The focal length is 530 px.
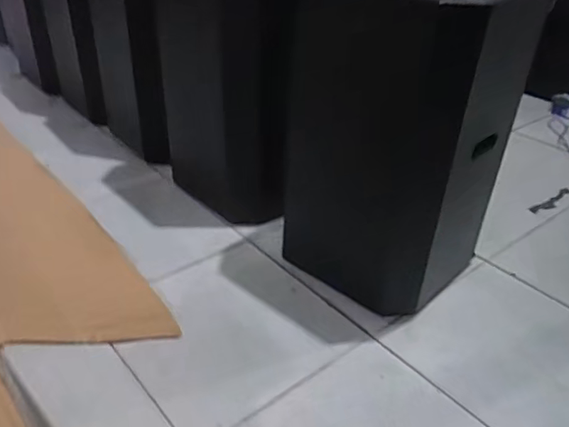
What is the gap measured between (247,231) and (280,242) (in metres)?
0.106

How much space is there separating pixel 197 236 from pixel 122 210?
0.767 ft

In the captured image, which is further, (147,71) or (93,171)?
(93,171)

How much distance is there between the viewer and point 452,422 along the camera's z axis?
0.840 meters

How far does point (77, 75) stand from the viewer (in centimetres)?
173.6

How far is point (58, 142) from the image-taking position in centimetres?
164.3

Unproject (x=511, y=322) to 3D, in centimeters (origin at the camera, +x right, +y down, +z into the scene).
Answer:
(43.9, 21.1, 102.0)

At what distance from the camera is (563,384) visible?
901 millimetres

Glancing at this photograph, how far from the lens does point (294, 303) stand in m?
1.127

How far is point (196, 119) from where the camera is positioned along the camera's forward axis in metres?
1.232

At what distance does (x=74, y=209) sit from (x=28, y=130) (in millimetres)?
1189

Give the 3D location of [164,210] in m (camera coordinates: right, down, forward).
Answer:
(-0.298, -0.007, 1.319)

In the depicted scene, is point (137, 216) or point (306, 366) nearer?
point (306, 366)

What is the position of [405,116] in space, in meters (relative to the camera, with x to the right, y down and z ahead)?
(0.205, -0.163, 0.899)

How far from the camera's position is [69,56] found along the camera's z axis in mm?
1729

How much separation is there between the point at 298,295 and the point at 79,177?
73.9 centimetres

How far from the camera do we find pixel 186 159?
132.6 cm

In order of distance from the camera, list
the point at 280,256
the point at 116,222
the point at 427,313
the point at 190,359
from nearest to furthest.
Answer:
the point at 190,359, the point at 427,313, the point at 280,256, the point at 116,222

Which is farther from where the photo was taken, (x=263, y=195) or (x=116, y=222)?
(x=116, y=222)

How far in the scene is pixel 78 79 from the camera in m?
1.739

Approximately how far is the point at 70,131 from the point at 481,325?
53.55 inches

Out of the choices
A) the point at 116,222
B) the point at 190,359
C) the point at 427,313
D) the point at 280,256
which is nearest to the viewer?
the point at 190,359

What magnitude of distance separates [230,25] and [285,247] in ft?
1.528
